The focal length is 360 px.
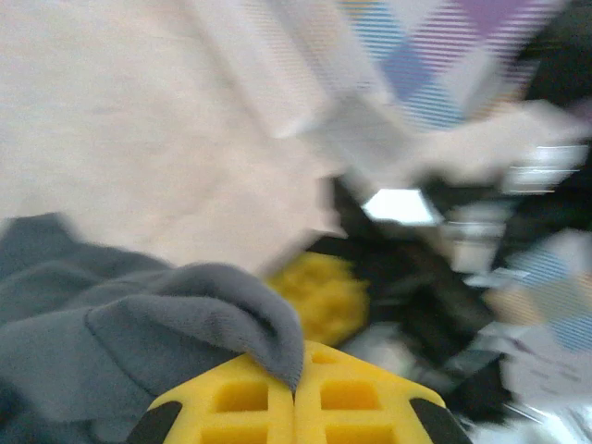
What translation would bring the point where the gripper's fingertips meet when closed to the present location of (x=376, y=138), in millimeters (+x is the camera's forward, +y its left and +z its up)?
(19, -26, 61)

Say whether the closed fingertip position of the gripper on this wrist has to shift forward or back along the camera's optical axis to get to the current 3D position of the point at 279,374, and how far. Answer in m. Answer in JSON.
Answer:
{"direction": "back", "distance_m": 0.022}

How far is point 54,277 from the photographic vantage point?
0.949ft

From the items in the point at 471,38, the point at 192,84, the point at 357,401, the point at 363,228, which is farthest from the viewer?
the point at 471,38

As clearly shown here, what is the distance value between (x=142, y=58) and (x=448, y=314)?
1.618 feet

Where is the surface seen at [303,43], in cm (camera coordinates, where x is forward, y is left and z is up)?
(69.1, -2.5, 34.3)

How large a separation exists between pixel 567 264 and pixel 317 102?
21.25 inches

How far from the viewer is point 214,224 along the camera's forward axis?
0.448 m

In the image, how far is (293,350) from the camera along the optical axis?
0.247ft

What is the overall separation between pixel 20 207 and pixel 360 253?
1.079ft

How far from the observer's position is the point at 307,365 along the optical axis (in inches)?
2.97

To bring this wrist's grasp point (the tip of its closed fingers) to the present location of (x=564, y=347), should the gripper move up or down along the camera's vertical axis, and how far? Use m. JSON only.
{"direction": "down", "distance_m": 0.213}

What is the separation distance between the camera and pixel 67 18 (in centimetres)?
43.6

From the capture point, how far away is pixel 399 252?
155 millimetres

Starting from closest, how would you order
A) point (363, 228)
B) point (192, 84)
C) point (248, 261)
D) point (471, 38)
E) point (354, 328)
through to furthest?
point (354, 328), point (363, 228), point (248, 261), point (192, 84), point (471, 38)

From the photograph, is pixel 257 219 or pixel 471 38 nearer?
pixel 257 219

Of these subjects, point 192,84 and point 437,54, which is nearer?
point 192,84

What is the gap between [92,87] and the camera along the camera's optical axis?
421 millimetres

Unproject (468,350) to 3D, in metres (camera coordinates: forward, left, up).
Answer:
(0.154, -0.076, -0.054)

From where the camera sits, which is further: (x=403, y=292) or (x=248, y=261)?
(x=248, y=261)

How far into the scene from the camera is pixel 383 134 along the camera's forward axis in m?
0.112

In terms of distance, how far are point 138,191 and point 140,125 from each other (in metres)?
0.090

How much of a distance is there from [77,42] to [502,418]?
681 mm

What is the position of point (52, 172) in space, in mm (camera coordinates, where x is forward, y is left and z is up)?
(360, 239, 51)

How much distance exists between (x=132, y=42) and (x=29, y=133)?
201 mm

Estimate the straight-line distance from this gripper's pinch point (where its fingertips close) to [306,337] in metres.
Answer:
0.058

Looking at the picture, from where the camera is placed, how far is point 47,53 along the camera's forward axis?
0.404 m
